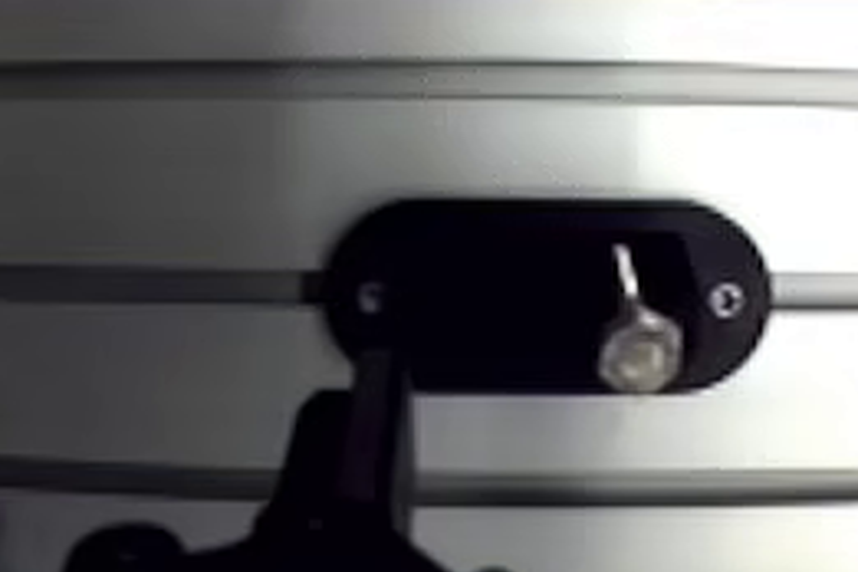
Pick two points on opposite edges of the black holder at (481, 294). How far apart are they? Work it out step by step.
Actual span ≈ 4.5 cm
Edge pixels: (540, 198), (540, 392)
Span in the image = 392 - 198 = 194 px
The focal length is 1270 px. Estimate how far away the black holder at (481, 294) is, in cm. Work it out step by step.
Depth = focal length · actual span / span in the image = 1270 · 4.5 / 194 = 29.5 cm
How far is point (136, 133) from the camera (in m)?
0.296
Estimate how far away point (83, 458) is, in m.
0.306
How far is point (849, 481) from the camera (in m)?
0.313
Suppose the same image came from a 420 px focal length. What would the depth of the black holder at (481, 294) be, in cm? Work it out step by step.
Depth = focal length · actual span / span in the image = 420 · 4.5 / 194 = 9.7 cm
